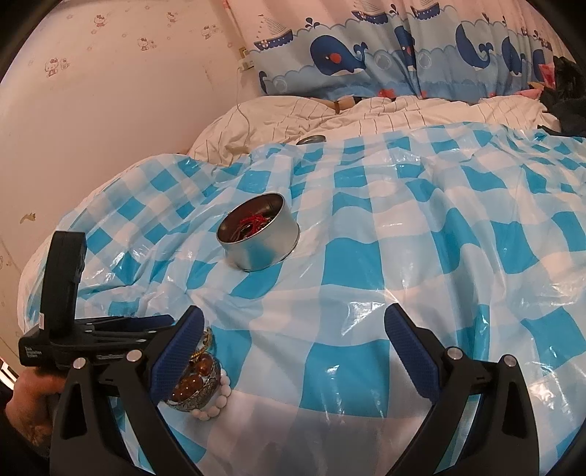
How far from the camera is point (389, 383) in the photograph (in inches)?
4.21

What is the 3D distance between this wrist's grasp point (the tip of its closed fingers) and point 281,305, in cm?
7.0

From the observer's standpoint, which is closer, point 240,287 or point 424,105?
point 240,287

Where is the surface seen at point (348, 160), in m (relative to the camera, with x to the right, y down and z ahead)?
(0.124, -0.190, 0.472)

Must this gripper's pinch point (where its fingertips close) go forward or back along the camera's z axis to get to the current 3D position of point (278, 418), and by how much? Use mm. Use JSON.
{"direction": "back", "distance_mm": 19}

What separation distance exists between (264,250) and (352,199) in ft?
0.43

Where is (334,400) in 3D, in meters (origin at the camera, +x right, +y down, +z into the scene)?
(0.025, 0.092, 0.109)

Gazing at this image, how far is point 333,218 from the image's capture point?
25.5 cm

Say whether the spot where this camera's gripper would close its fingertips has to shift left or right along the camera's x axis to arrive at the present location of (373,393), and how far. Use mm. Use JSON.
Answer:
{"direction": "right", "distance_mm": 45}

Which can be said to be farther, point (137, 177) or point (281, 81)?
point (281, 81)

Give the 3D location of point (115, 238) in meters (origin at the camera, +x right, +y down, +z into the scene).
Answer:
(-0.360, -0.012, 0.350)

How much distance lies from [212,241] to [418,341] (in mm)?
314

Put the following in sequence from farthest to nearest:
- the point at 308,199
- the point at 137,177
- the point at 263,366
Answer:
the point at 137,177
the point at 308,199
the point at 263,366

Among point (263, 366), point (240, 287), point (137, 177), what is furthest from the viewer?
point (137, 177)

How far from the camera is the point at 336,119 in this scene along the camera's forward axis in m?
0.76

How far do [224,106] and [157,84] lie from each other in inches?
18.09

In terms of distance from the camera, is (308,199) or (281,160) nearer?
(308,199)

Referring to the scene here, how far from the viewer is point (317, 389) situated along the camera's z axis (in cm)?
11.9

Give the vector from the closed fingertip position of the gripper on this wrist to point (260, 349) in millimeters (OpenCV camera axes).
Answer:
(-27, 46, 33)

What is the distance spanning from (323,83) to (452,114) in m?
0.63

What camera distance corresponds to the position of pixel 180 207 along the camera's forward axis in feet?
1.62

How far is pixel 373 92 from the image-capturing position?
0.81 meters

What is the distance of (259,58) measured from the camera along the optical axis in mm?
815

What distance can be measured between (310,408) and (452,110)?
858mm

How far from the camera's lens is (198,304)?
24.1 cm

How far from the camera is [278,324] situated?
17.7 centimetres

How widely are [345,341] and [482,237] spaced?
152 millimetres
